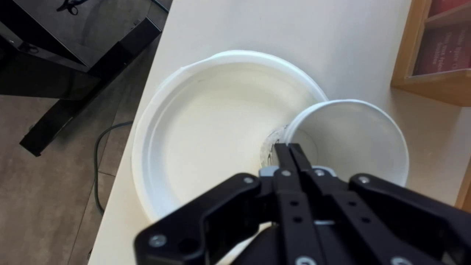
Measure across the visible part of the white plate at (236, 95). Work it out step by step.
Real size ≈ 20.5 cm
Opposite edges: (131, 161), (311, 79)
Size in pixels = √((311 - 131)² + (161 - 79)²) = 198 px
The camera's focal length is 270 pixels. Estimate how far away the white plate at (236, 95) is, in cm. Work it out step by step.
Depth = focal length · real size / size in pixels = 270 · 20.5 / 198 = 28.0 cm
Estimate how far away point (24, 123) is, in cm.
102.9
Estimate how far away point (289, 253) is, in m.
0.072
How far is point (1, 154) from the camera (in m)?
1.027
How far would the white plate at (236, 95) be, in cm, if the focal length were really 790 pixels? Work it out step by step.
Depth = focal length · real size / size in pixels = 790 · 20.5 / 198 = 81.8 cm
